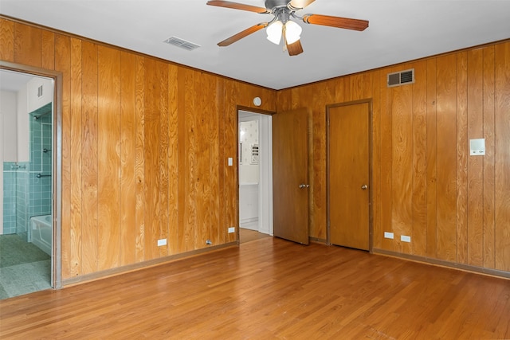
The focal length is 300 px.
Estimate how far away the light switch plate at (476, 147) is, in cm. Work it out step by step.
Edges: (477, 138), (477, 155)
Physical size ≈ 20.6 cm
Size in pixels = 155 − 138 = 17 px
Depth = focal length × physical size ÷ size in pixels = 300 × 20.6 ÷ 17 = 363.5 cm
